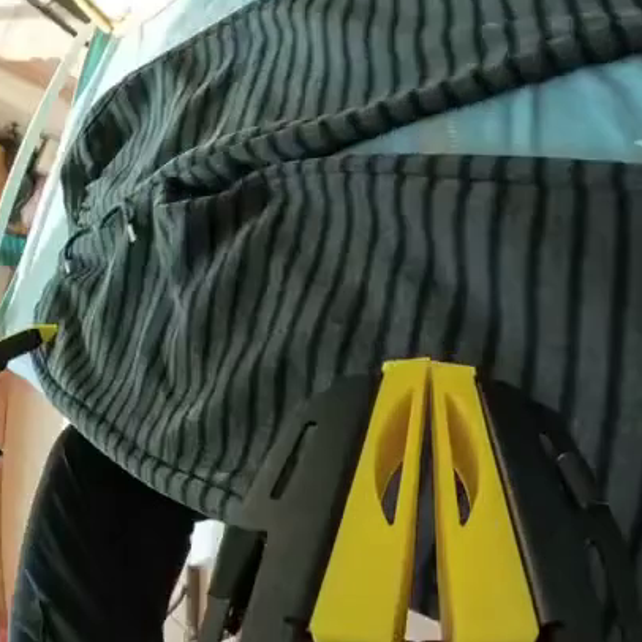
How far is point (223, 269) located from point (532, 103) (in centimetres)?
23.0

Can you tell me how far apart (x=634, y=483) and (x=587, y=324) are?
7.6 cm

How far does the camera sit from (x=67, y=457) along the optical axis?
1.481ft

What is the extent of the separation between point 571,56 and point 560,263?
0.450 feet

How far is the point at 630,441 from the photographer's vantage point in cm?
15.2

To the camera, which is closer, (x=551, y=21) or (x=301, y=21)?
(x=551, y=21)

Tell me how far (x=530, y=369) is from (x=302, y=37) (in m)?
0.378

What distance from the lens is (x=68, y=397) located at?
1.410ft

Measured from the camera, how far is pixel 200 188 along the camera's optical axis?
38.8 cm

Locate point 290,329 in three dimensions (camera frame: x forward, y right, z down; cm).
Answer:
(27.6, -1.9, 0.5)

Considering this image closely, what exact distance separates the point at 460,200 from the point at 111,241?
33.9cm

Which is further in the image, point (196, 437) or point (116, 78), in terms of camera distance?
point (116, 78)

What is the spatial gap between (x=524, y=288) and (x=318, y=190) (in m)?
0.155

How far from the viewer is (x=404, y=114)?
279 millimetres

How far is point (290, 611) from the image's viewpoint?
0.059 meters

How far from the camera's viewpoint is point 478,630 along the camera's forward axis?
51 millimetres

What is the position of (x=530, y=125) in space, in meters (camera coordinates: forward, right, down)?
(0.228, 0.115, -0.118)

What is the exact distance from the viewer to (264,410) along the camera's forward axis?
0.884 ft

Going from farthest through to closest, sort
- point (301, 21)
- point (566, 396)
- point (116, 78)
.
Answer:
point (116, 78), point (301, 21), point (566, 396)

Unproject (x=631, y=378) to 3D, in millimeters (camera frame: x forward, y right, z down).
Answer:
(159, 134, 22)

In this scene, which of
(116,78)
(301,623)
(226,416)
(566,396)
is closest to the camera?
(301,623)

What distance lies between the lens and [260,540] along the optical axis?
7.3 centimetres

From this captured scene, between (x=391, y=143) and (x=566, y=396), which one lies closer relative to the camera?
(x=566, y=396)
